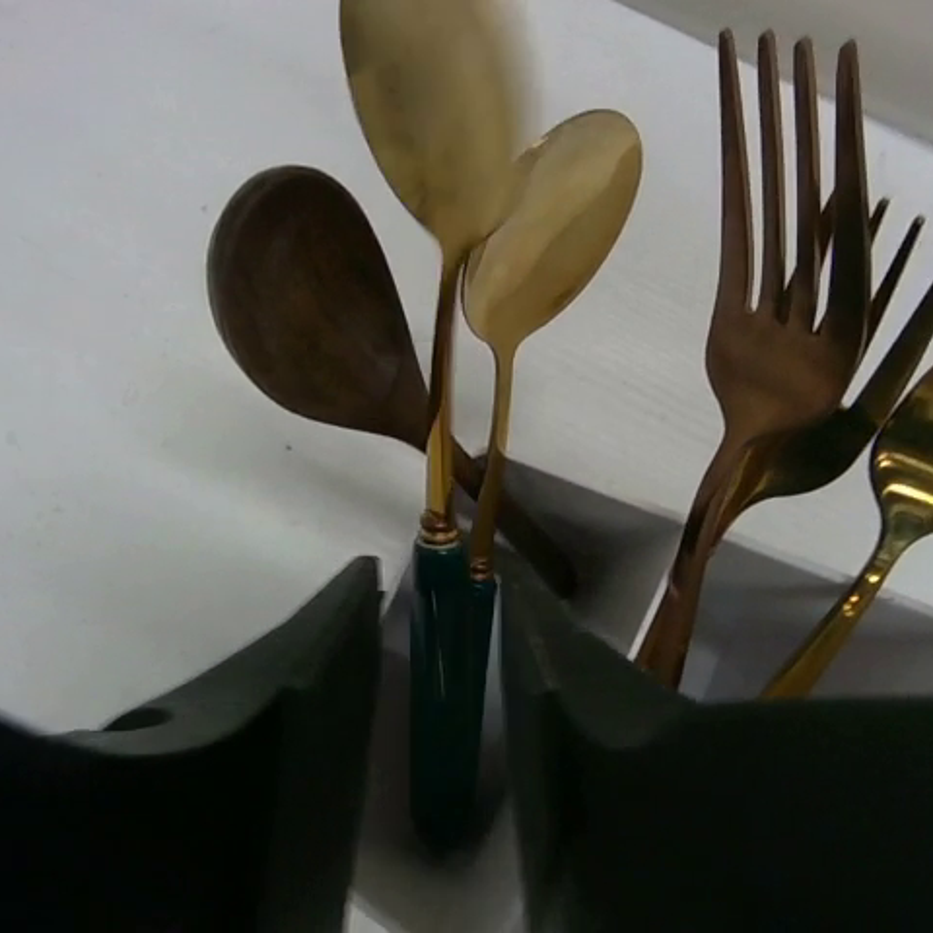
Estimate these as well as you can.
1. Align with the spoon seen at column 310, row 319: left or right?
left
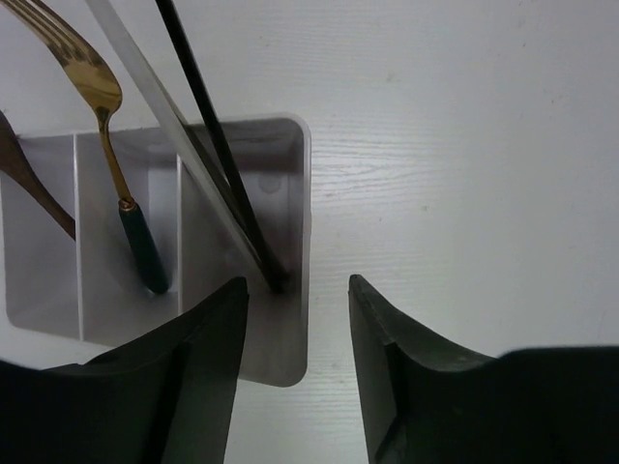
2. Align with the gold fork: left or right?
left
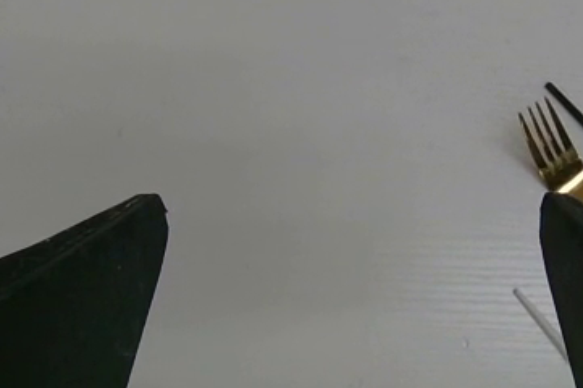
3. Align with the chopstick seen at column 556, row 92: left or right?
right
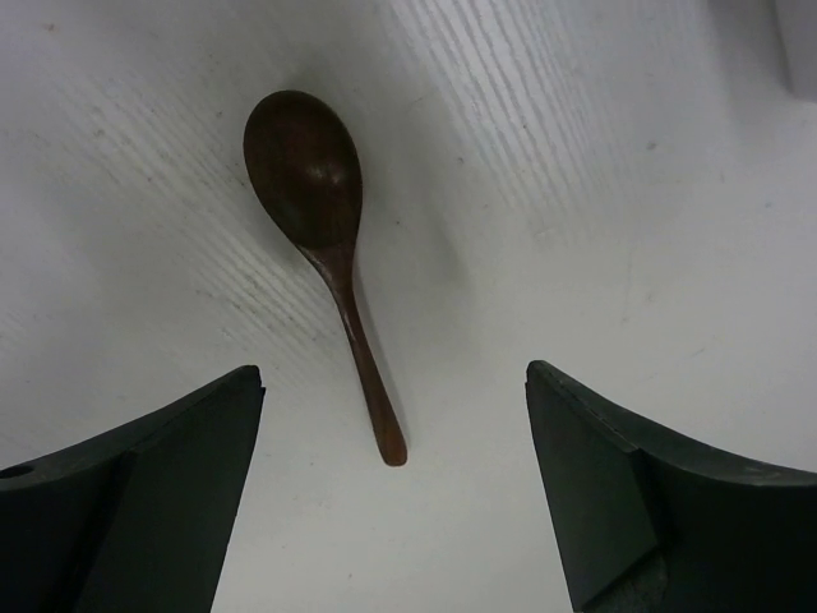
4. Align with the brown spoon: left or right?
left
